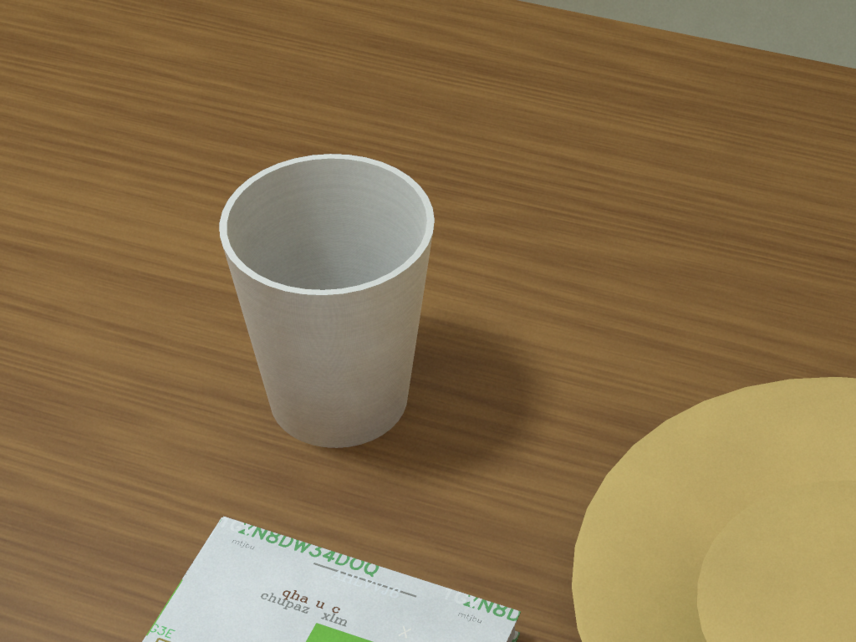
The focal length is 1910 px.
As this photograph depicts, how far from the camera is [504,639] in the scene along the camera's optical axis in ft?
2.418

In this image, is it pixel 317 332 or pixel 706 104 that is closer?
pixel 317 332

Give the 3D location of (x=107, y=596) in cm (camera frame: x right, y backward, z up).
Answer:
(-13.0, -77.3, -11.2)

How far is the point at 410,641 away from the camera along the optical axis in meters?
0.737

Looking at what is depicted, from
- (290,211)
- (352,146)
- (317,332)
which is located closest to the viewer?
(317,332)

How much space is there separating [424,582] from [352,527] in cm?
5.3

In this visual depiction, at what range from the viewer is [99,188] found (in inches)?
37.76

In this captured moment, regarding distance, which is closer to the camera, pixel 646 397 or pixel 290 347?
pixel 290 347

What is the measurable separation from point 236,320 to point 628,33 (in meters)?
0.300

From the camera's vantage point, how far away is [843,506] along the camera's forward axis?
797mm

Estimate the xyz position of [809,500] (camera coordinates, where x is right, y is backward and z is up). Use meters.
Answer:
(0.160, -0.799, -0.075)

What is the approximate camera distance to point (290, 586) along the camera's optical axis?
75.7 centimetres

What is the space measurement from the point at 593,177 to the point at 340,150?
13.0 centimetres

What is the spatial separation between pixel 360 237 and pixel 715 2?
1.913 meters

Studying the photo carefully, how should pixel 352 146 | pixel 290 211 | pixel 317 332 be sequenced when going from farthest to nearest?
pixel 352 146 → pixel 290 211 → pixel 317 332

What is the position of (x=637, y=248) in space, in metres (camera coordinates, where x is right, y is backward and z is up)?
(0.101, -0.921, 0.035)

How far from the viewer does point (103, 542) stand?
0.794 m

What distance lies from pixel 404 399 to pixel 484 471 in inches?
1.92

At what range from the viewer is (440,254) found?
920 mm

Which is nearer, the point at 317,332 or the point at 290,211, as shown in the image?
the point at 317,332

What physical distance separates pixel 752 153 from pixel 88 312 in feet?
1.127

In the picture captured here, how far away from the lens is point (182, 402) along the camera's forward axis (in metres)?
0.851

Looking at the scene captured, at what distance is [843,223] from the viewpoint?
932 millimetres
